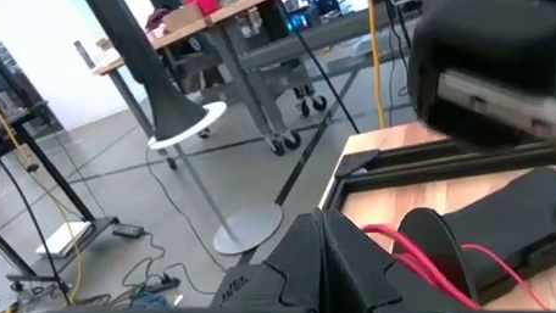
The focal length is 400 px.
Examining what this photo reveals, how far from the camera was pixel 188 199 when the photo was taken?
8.703ft

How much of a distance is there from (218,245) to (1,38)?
476.7 cm

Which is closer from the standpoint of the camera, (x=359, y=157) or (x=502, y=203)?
(x=502, y=203)

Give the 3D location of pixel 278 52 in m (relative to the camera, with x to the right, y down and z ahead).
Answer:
(0.004, -0.599, 2.296)

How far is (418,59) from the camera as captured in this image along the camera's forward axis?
128 millimetres

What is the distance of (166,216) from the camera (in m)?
2.565

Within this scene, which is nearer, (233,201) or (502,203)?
(502,203)

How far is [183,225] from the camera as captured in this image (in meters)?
2.350

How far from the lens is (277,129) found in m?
2.656

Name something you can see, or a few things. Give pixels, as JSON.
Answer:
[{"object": "cord", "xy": [413, 257]}]

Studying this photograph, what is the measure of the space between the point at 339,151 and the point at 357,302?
229.9 cm

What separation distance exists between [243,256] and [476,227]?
1.573 metres

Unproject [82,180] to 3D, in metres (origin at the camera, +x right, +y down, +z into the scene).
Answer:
(-1.924, 0.242, 3.884)

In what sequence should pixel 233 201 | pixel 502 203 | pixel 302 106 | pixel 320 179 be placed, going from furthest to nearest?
1. pixel 302 106
2. pixel 233 201
3. pixel 320 179
4. pixel 502 203

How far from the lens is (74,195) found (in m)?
2.611

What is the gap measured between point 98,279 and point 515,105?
2.487 metres

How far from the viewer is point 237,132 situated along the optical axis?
11.184 ft

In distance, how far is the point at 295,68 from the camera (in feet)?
8.565
